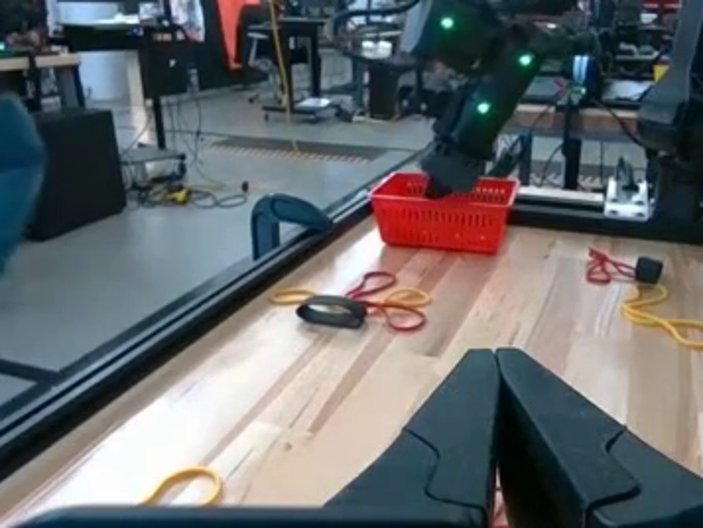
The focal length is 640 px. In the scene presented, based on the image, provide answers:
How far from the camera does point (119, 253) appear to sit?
323.2 cm

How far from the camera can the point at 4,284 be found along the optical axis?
291.0 cm

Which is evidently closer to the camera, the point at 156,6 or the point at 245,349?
the point at 245,349

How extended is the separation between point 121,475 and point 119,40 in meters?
4.028

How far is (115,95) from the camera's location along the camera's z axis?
463.0 centimetres

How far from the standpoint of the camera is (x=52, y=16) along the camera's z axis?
12.421 feet

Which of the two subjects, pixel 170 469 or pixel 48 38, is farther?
pixel 48 38

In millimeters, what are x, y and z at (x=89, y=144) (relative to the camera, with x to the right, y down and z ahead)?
(-1350, -623, 3558)

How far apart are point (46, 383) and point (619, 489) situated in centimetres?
233.0

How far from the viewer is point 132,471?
0.368 m

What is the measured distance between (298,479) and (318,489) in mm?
15

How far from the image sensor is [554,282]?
586 millimetres

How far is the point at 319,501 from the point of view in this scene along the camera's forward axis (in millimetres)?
335

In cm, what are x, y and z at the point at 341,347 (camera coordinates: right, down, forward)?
(-0.6, 6.3, 48.6)

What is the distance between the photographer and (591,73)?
1592mm

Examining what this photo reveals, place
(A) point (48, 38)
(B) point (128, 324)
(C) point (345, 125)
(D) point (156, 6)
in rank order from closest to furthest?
(B) point (128, 324) → (A) point (48, 38) → (D) point (156, 6) → (C) point (345, 125)

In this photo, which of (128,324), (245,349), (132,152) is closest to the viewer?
(245,349)

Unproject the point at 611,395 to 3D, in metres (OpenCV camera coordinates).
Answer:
(0.175, 0.088, 0.409)

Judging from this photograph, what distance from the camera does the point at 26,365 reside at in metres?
2.245

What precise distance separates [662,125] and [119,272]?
8.899 feet

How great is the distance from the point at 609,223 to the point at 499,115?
213 millimetres

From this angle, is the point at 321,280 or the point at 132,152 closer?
the point at 321,280

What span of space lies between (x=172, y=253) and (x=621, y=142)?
2239 millimetres
